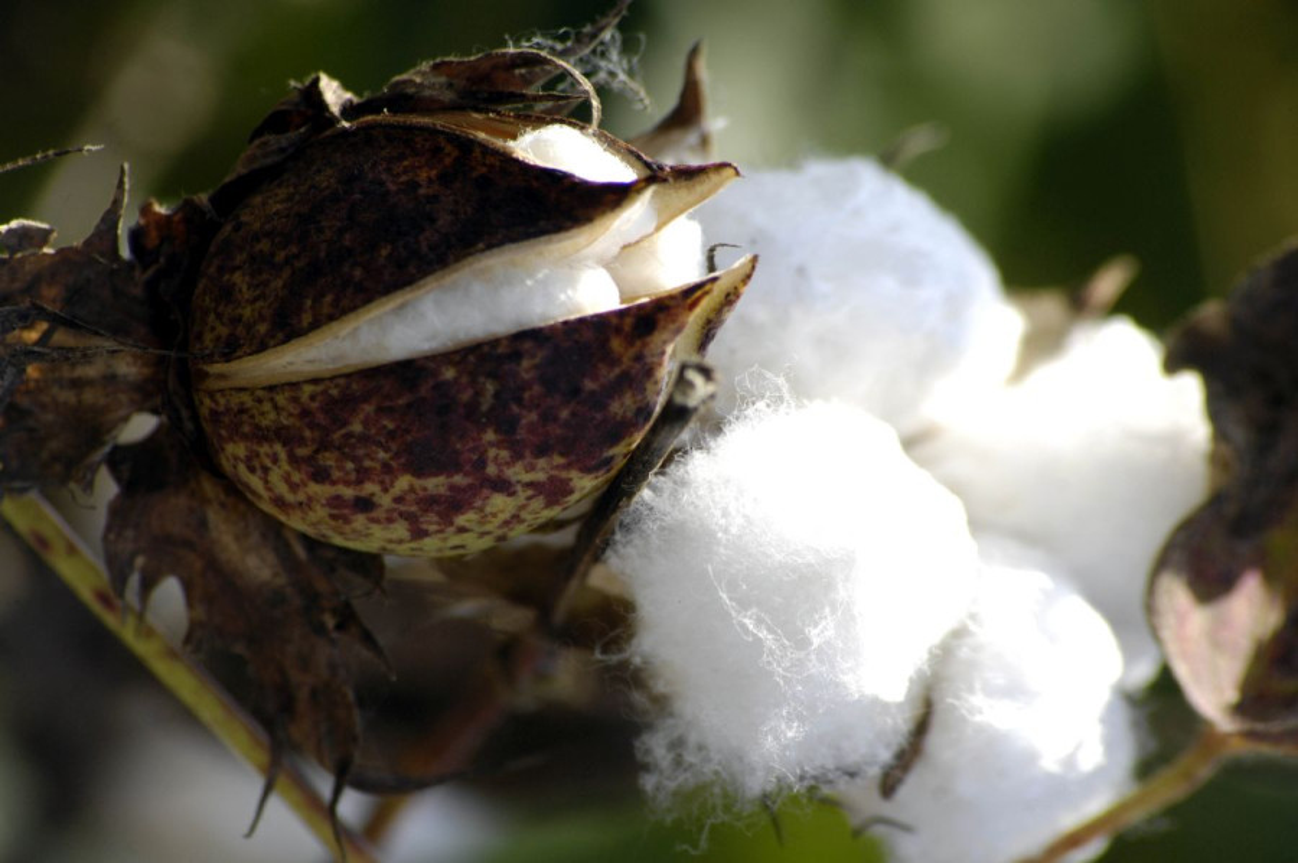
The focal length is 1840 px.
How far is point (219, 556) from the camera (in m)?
0.152
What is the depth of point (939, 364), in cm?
16.5
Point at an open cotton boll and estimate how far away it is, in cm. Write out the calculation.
Pixel: (517, 276)
Edges: (222, 371), (711, 189)
Span in the image = √((711 - 222)² + (371 - 189)²) = 522 px
True span ≈ 3.8 cm
Distance from the camera = focal length · true span / span in the image = 1840 · 3.8 / 522 = 13.4 cm
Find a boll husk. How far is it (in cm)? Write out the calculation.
Pixel: (446, 323)
Edges: (204, 423), (736, 172)
Span in the image = √((736 - 204)² + (423 - 172)²) = 588 px
True span ≈ 4.3 cm
Distance from the camera = focal length · true span / span in the image = 1840 · 4.3 / 588 = 13.5 cm
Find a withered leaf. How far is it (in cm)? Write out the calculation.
Pixel: (248, 592)
Edges: (121, 448), (358, 736)
Span in the image = √((358 - 121)² + (736 - 448)²) = 373 px
True span ≈ 3.1 cm
Distance from the camera = focal length · true span / span in the image = 1840 · 3.1 / 373 = 15.3 cm
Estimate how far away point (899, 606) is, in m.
0.144
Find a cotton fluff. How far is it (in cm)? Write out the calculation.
Pixel: (789, 599)
Edges: (717, 787), (858, 409)
Span in the image = √((858 - 717)² + (787 - 409)²) = 403 px
True span ≈ 3.2 cm
Distance from the camera = focal length · true span / span in the image = 1840 · 3.2 / 403 = 14.6 cm
